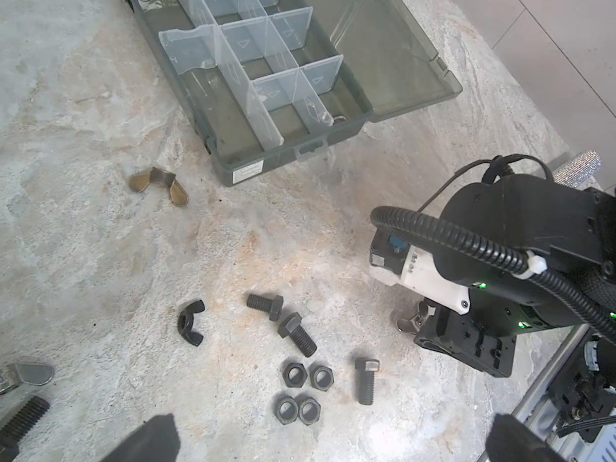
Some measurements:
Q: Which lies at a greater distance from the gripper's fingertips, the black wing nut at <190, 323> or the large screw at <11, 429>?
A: large screw
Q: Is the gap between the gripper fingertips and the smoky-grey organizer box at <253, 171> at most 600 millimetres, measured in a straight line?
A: Yes
